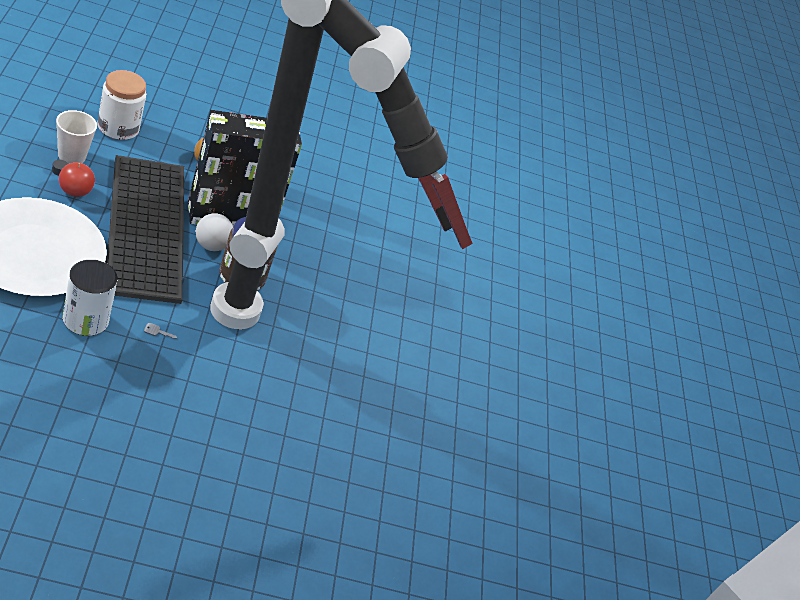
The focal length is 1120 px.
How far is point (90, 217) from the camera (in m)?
2.013
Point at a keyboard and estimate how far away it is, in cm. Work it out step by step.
Location: (147, 229)
Edge pixels: (109, 228), (182, 229)
Span in pixels = √((182 - 109)² + (229 - 228)²) = 73 px
Physical span ≈ 12.9 cm
Distance = focal length · physical span / span in pixels = 1120 · 12.9 / 73 = 197.9 cm
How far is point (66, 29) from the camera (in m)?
2.374
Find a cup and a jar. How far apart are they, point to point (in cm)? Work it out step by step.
Cup: pixel (74, 135), depth ≈ 203.2 cm
Jar: pixel (122, 105), depth ≈ 211.8 cm
Gap across the image ≈ 9.5 cm
Depth gap = 211.8 - 203.2 = 8.6 cm
Total distance = √(gap across the image² + depth gap²) = √(9.5² + 8.6²) = 12.8 cm
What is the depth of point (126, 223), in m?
2.011
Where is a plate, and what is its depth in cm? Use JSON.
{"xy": [44, 245], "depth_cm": 192.6}
